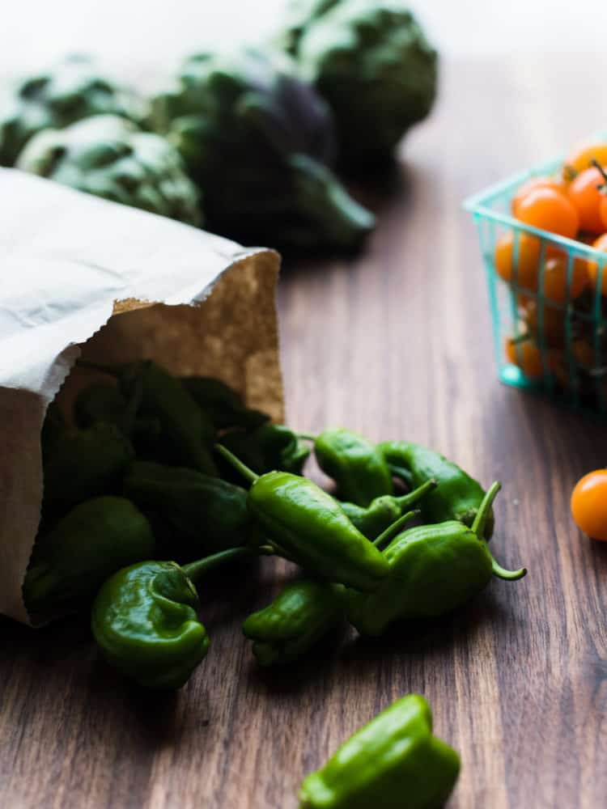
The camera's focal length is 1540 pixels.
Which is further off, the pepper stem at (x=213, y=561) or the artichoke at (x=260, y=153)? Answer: the artichoke
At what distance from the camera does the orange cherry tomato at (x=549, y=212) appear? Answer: about 0.597m
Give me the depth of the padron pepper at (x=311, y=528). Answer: about 0.520m
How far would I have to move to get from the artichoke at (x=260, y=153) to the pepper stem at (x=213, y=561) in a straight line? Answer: about 0.303m
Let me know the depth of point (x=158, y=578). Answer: about 0.516m
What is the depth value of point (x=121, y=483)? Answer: about 0.563m
